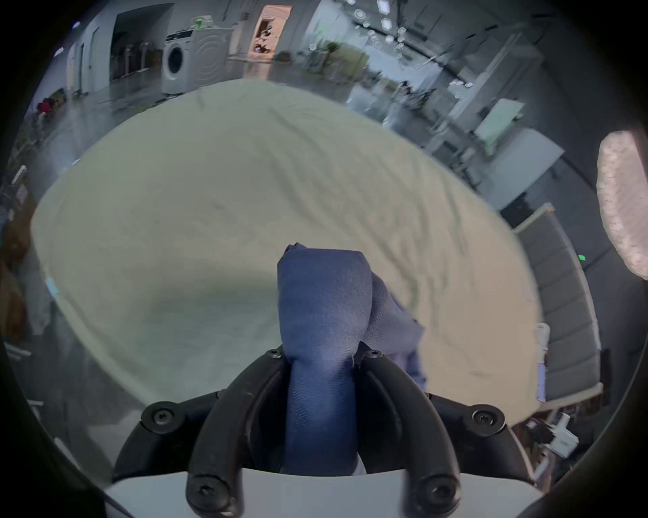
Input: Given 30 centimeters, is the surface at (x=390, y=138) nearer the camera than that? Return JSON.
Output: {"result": false}
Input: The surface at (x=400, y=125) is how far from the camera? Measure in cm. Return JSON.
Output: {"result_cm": 277.4}
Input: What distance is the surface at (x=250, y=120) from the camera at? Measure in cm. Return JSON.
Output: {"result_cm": 38.4}
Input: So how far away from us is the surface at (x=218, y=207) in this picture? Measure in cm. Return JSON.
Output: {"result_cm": 23.9}
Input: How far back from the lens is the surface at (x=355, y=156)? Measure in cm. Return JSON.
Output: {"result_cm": 43.1}
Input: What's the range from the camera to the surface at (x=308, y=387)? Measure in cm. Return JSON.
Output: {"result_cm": 7.4}
